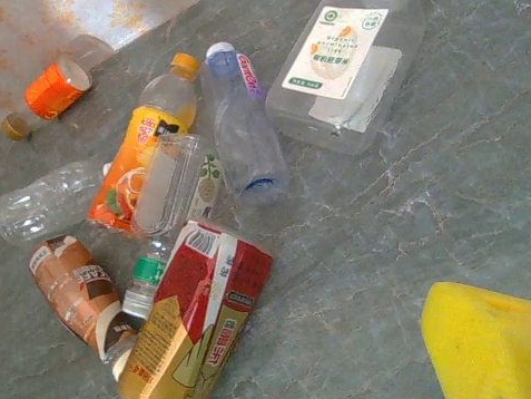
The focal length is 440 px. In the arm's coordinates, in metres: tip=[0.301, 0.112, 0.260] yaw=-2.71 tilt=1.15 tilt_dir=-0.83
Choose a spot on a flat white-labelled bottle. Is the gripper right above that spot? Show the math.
Flat white-labelled bottle: at (345, 70)
Spot straight below the gripper: (437, 387)
Offset right in the image ≈ 0.003 m
Offset up in the image ≈ 0.214 m
Image right, in the arm's axes = (cos(yaw), sin(yaw)) = (cos(-2.71), sin(-2.71)) = (-0.908, -0.418)
Image up, in the arm's axes = (-sin(yaw), cos(yaw)) = (0.418, -0.908)
Move = offset right × image right + offset up × image up = 0.003 × (-0.908, -0.418) + 0.214 × (0.418, -0.908) = (0.087, -0.196) m
Target = tip + move = (0.301, 0.112) + (0.087, -0.196) = (0.388, -0.084) m
Length of the move = √(0.087² + (-0.196)²) = 0.214 m
Lined up (within 0.02 m)? 0.214 ≥ 0.02, so no
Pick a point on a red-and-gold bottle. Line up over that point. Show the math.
Red-and-gold bottle: at (200, 321)
Spot straight below the gripper: (437, 387)
Offset right in the image ≈ -0.131 m
Offset up in the image ≈ 0.043 m
Image right, in the arm's axes = (cos(yaw), sin(yaw)) = (cos(-2.71), sin(-2.71)) = (-0.908, -0.418)
Image up, in the arm's axes = (-sin(yaw), cos(yaw)) = (0.418, -0.908)
Move = offset right × image right + offset up × image up = -0.131 × (-0.908, -0.418) + 0.043 × (0.418, -0.908) = (0.137, 0.016) m
Target = tip + move = (0.301, 0.112) + (0.137, 0.016) = (0.438, 0.128) m
Length of the move = √(0.137² + 0.016²) = 0.138 m
Lined up before the move (within 0.02 m)? 0.138 ≥ 0.02, so no
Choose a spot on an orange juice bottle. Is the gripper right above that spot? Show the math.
Orange juice bottle: at (136, 171)
Spot straight below the gripper: (437, 387)
Offset right in the image ≈ -0.208 m
Offset up in the image ≈ 0.189 m
Image right, in the arm's axes = (cos(yaw), sin(yaw)) = (cos(-2.71), sin(-2.71)) = (-0.908, -0.418)
Image up, in the arm's axes = (-sin(yaw), cos(yaw)) = (0.418, -0.908)
Move = offset right × image right + offset up × image up = -0.208 × (-0.908, -0.418) + 0.189 × (0.418, -0.908) = (0.268, -0.085) m
Target = tip + move = (0.301, 0.112) + (0.268, -0.085) = (0.569, 0.027) m
Length of the move = √(0.268² + (-0.085)²) = 0.281 m
Lined up (within 0.02 m)? 0.281 ≥ 0.02, so no
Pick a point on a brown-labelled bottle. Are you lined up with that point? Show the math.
Brown-labelled bottle: at (72, 282)
Spot straight below the gripper: (437, 387)
Offset right in the image ≈ -0.277 m
Offset up in the image ≈ 0.094 m
Image right, in the arm's axes = (cos(yaw), sin(yaw)) = (cos(-2.71), sin(-2.71)) = (-0.908, -0.418)
Image up, in the arm's axes = (-sin(yaw), cos(yaw)) = (0.418, -0.908)
Move = offset right × image right + offset up × image up = -0.277 × (-0.908, -0.418) + 0.094 × (0.418, -0.908) = (0.291, 0.030) m
Target = tip + move = (0.301, 0.112) + (0.291, 0.030) = (0.592, 0.142) m
Length of the move = √(0.291² + 0.030²) = 0.293 m
Lined up (within 0.02 m)? 0.293 ≥ 0.02, so no
